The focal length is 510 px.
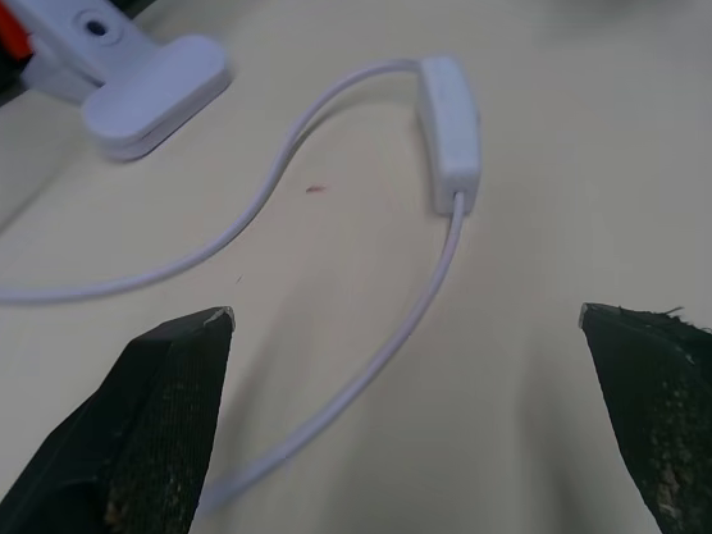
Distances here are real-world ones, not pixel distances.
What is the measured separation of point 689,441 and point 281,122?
191mm

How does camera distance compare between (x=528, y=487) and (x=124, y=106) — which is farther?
(x=124, y=106)

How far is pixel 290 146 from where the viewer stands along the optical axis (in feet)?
0.684

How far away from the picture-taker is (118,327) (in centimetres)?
16.2

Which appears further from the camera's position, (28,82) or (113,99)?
(28,82)

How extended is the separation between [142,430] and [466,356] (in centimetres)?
9.7

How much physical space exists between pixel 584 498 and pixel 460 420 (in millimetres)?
34

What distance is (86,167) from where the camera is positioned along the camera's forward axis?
0.697 feet

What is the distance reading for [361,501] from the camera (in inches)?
4.81

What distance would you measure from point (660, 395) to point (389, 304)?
9.0 cm

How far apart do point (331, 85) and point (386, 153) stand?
0.051 meters

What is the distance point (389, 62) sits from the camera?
23.4 centimetres

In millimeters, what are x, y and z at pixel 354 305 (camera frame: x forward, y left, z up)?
(158, 1, -12)

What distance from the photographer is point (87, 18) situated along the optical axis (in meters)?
0.212

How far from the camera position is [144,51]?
22.3 centimetres

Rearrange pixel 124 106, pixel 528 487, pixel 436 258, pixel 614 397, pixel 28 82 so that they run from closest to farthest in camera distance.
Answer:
pixel 614 397
pixel 528 487
pixel 436 258
pixel 124 106
pixel 28 82

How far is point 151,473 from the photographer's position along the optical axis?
0.218 ft

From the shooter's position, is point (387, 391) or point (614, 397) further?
point (387, 391)

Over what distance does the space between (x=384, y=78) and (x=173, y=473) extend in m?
0.197

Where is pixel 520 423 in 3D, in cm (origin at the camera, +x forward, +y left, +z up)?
(12.8, -4.2, -4.0)

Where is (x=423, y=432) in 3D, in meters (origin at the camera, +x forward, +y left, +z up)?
(0.131, -0.018, -0.043)

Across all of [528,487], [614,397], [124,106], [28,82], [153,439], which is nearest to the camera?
[153,439]

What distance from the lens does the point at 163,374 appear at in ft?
0.234
